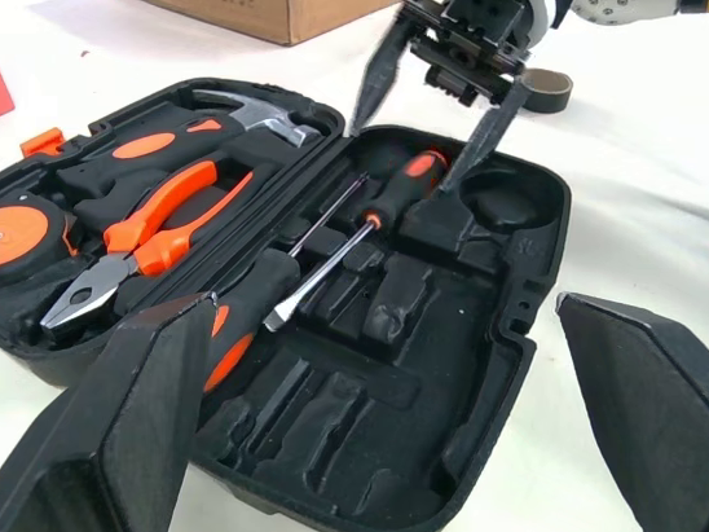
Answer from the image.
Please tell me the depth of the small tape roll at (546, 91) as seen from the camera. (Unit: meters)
0.425m.
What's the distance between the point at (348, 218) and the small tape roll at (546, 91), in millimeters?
251mm.
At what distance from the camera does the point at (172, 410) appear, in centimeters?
7.8cm.
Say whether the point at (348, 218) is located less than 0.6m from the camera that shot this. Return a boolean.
True
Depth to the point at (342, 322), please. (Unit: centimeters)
22.3cm.
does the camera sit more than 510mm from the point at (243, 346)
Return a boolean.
False
